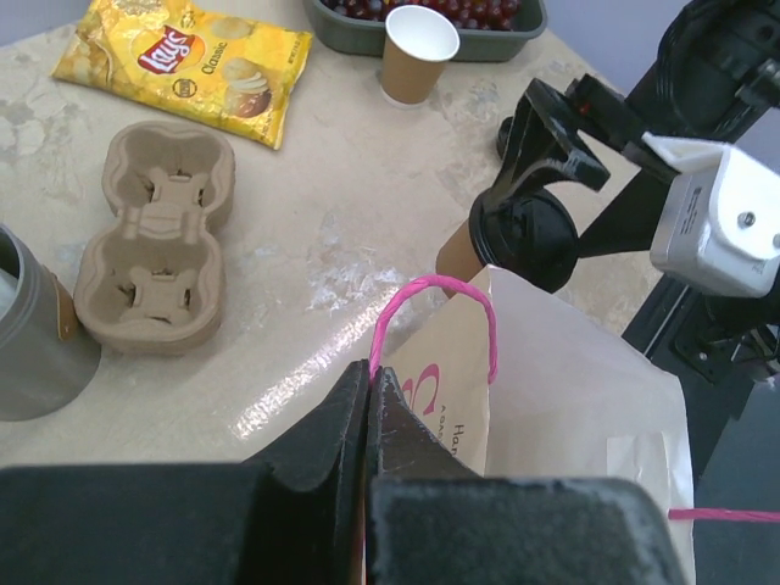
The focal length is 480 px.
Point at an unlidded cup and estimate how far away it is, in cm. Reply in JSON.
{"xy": [423, 42], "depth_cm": 54.6}
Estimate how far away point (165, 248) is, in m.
0.401
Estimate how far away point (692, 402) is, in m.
0.547
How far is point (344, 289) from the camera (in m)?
0.495
